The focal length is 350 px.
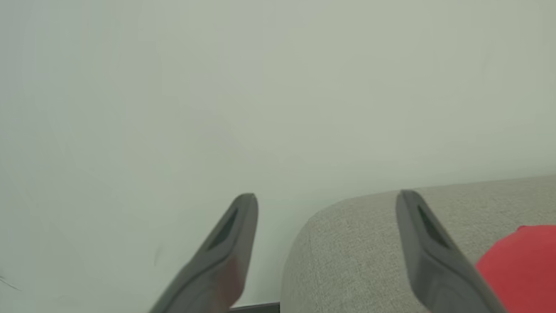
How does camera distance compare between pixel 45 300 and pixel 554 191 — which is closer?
pixel 554 191

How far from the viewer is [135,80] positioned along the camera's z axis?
43.8 centimetres

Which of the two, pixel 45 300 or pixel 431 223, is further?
pixel 45 300

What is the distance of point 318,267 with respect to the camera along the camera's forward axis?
315 mm

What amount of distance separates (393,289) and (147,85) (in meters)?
0.358

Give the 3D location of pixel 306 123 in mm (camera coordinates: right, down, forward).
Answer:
(39, -43, 469)

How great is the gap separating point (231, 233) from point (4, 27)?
0.459 metres

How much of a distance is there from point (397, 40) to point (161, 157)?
33.4cm

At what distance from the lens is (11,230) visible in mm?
520

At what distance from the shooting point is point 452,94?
18.02 inches

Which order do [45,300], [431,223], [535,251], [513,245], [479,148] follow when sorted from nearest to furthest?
[431,223] → [535,251] → [513,245] → [479,148] → [45,300]

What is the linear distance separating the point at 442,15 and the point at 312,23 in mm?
155

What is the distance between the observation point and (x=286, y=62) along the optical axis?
435 millimetres

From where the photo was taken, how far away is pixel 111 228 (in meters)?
0.526

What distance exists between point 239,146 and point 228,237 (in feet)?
1.306

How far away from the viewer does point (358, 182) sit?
1.672 ft

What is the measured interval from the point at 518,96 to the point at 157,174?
1.656ft

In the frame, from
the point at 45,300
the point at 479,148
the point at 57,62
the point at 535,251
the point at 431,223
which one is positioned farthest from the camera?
the point at 45,300

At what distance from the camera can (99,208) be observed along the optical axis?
1.674 feet

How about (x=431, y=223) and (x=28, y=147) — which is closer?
(x=431, y=223)

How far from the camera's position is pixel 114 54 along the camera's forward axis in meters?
0.425

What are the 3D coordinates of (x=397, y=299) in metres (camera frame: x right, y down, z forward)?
(0.089, 0.106, 0.246)

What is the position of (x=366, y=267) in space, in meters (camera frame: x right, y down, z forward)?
(0.075, 0.094, 0.286)
